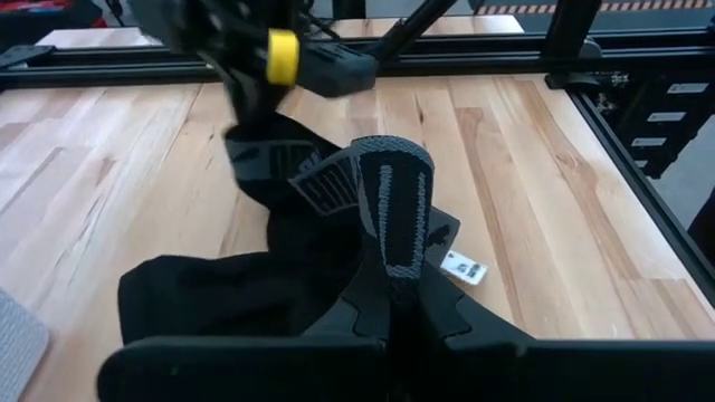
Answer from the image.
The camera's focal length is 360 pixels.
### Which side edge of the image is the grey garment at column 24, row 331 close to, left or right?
left

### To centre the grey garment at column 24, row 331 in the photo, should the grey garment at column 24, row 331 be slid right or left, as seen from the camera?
right

